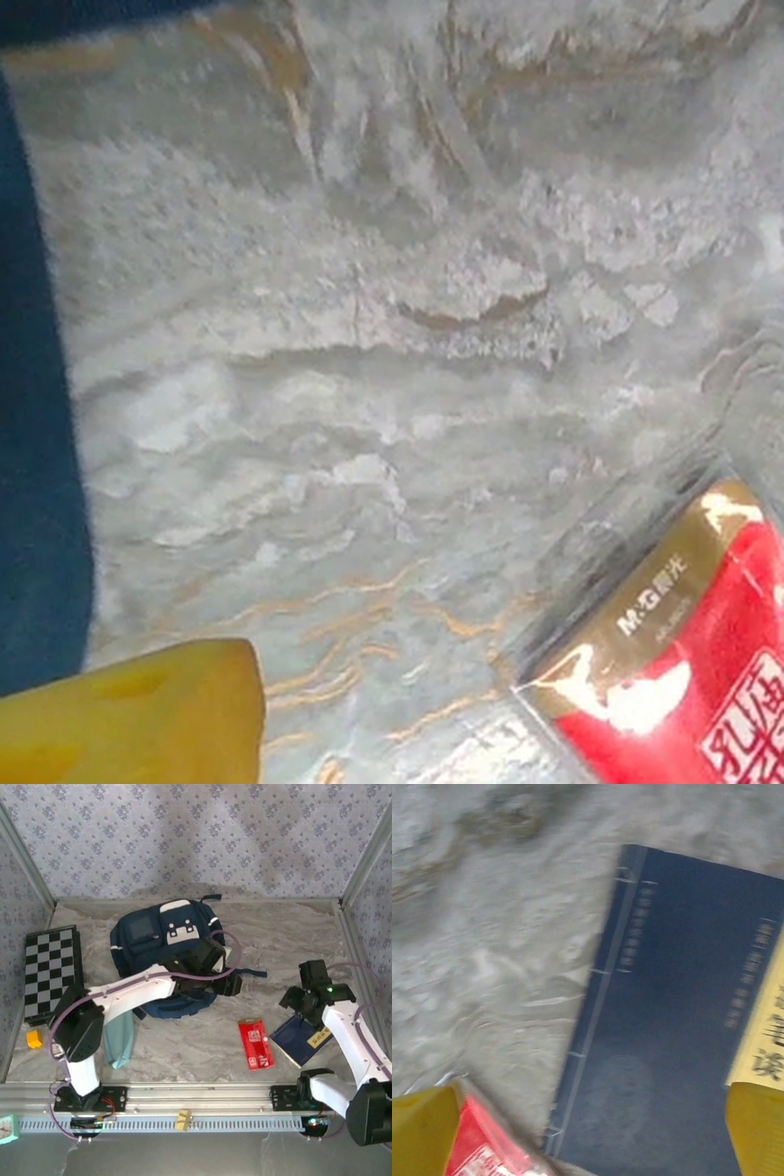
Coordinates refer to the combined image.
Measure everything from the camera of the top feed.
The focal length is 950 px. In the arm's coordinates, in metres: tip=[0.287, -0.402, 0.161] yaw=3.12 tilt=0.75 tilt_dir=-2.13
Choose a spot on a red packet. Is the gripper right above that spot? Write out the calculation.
Red packet: pixel (712, 708)
Spot straight below the gripper: (285, 587)
Offset right in the picture ≈ 0.109 m
Offset up in the picture ≈ -0.033 m
Picture right, in the arm's axes = (cos(yaw), sin(yaw)) = (cos(3.12), sin(3.12)) = (-1.000, 0.022)
Picture up, in the arm's axes = (-sin(yaw), cos(yaw)) = (-0.022, -1.000)
Move = offset right * picture right + offset up * picture up = 0.109 * (-1.000, 0.022) + (-0.033) * (-0.022, -1.000) = (-0.108, 0.035) m
New position = tip + move = (0.287, -0.402) + (-0.108, 0.035) = (0.179, -0.367) m
Length of the move = sqrt((-0.108)^2 + 0.035^2) = 0.114 m
Lined up (within 0.02 m)? 0.114 >= 0.02, so no
